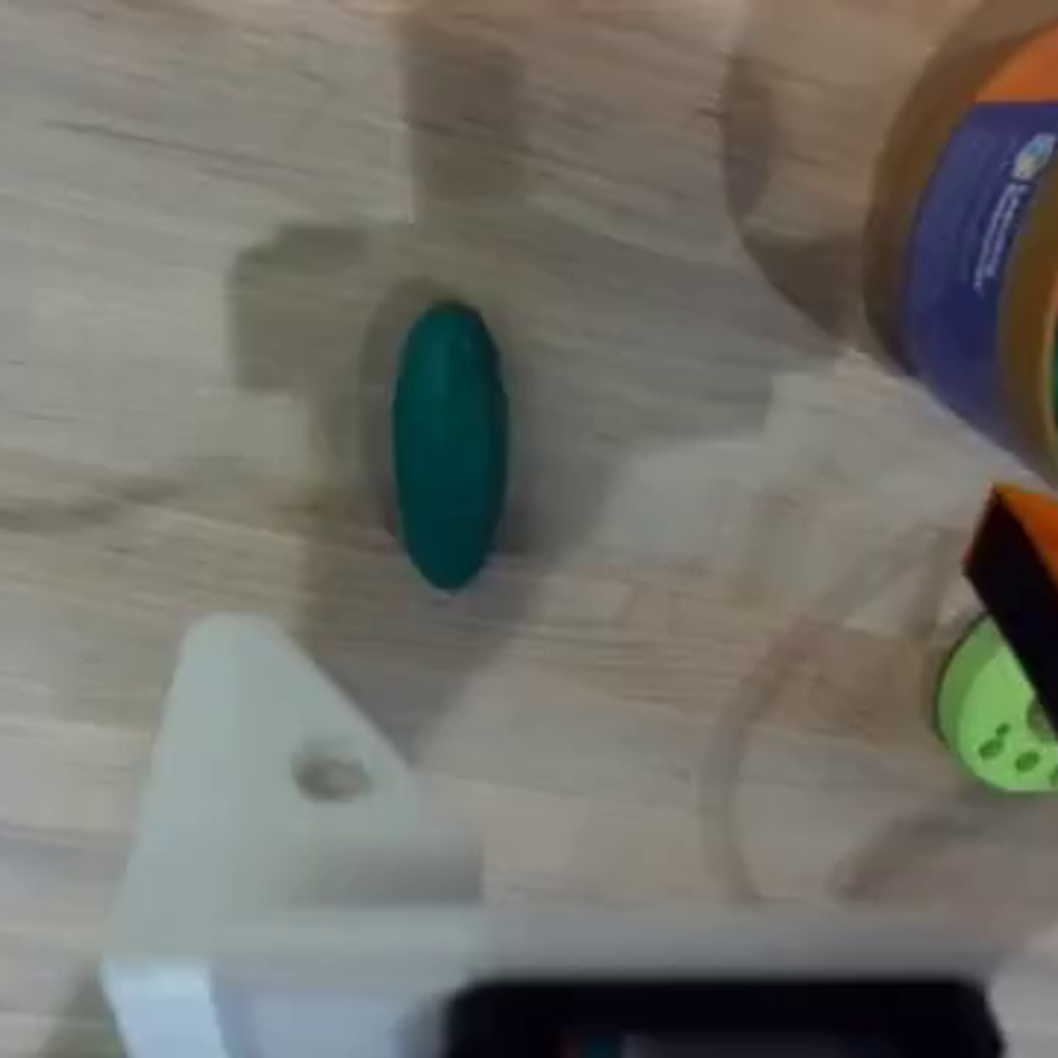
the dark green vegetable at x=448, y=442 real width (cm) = 4
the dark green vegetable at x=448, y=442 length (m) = 0.09
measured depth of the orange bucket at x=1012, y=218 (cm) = 26
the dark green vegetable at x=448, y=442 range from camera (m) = 0.30
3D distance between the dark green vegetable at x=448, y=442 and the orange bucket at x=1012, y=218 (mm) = 154
